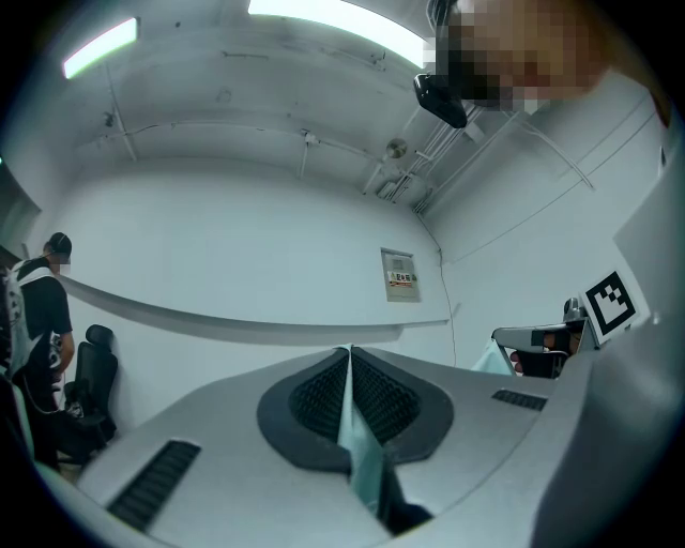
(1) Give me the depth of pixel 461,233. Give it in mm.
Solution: 1581 millimeters
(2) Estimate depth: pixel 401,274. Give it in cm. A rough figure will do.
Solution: 156 centimeters
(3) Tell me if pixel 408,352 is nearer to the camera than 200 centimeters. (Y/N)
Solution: Y
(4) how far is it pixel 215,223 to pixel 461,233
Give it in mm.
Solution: 2425 millimeters
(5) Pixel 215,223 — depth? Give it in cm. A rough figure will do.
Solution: 105 centimeters
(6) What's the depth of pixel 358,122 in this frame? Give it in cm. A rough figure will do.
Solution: 121 centimeters
